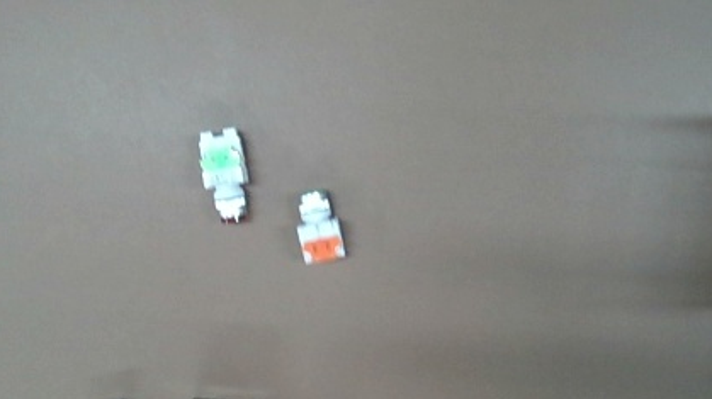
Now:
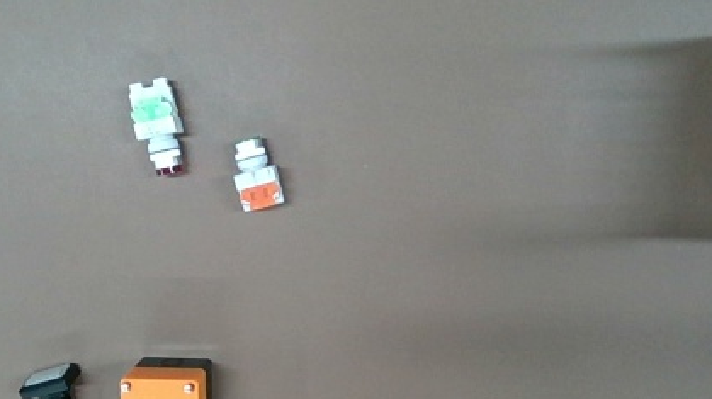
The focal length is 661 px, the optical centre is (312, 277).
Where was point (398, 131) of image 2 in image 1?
[461, 191]
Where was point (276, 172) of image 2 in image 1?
[338, 225]
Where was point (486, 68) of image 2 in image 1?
[552, 134]
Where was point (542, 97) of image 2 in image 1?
[607, 164]
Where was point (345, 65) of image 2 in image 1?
[412, 124]
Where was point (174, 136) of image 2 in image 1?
[240, 185]
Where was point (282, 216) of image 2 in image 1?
[342, 268]
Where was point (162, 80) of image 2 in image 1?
[231, 130]
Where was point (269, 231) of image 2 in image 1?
[327, 282]
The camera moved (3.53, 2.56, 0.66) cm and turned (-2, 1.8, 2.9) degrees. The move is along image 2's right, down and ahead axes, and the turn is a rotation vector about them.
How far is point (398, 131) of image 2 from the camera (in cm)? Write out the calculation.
Same point in image 1: (461, 191)
Lens distortion: small
With the camera's turn undone = (461, 191) rotated by (2, -1.8, -2.9) degrees = (435, 161)
Shift in x = 435 - 398 = 37 px
Pixels from centre = 435 - 312 = 123 px
Depth = (focal length * move right - pixels from centre * move ahead) / shift = (661 * 3.53 - 123 * 0.66) / 37 = (2333.33 - 81.18) / 37 = 2252.15 / 37 = 60.9 cm
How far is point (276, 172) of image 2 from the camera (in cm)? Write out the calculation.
Same point in image 1: (338, 225)
Lens distortion: small
With the camera's turn undone = (338, 225) rotated by (2, -1.8, -2.9) degrees = (314, 201)
Shift in x = 314 - 276 = 38 px
Pixels from centre = 314 - 312 = 2 px
Depth = (focal length * move right - pixels from centre * move ahead) / shift = (661 * 3.53 - 2 * 0.66) / 38 = (2333.33 - 1.32) / 38 = 2332.01 / 38 = 61.4 cm
